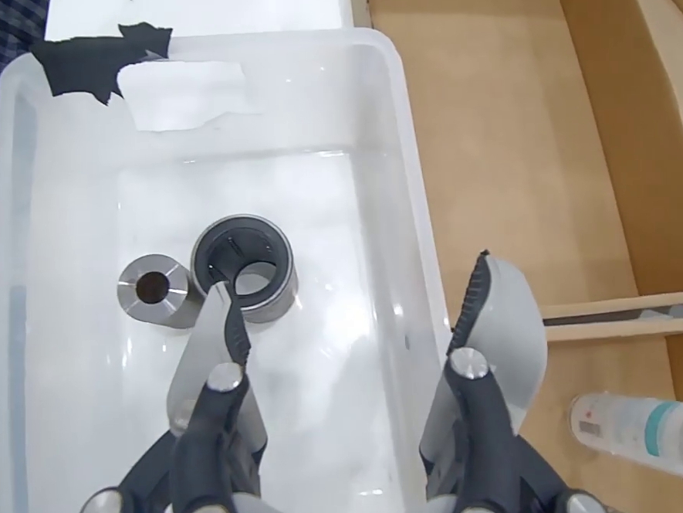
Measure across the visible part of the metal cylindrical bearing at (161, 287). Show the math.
True size ≈ 3.7 cm
Edges: (154, 323), (167, 257)
Size in pixels = √((167 − 154)² + (323 − 257)²) = 67 px
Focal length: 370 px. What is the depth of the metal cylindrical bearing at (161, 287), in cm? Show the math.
Depth = focal length × true size / size in pixels = 370 × 3.7 / 67 = 20.4 cm
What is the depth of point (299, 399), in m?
0.247
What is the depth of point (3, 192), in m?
0.157
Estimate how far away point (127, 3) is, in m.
0.291
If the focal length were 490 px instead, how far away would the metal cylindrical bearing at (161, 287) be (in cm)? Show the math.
Depth = focal length × true size / size in pixels = 490 × 3.7 / 67 = 27.1 cm
